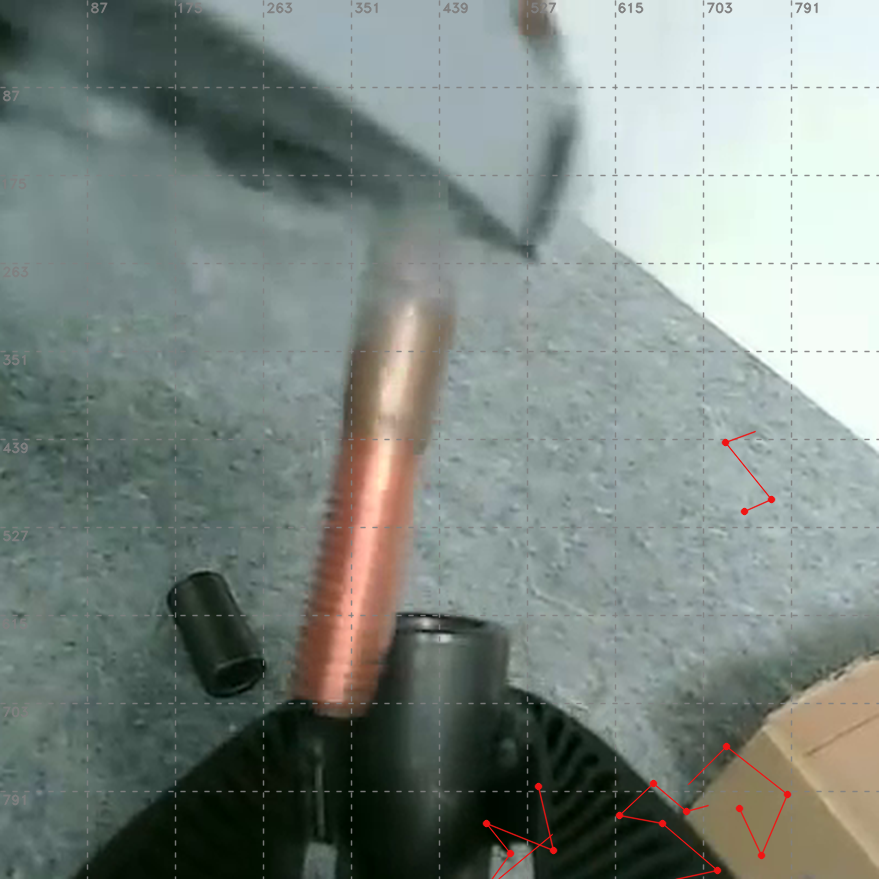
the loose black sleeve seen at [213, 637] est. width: 1.9 centimetres
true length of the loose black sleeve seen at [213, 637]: 3.8 centimetres
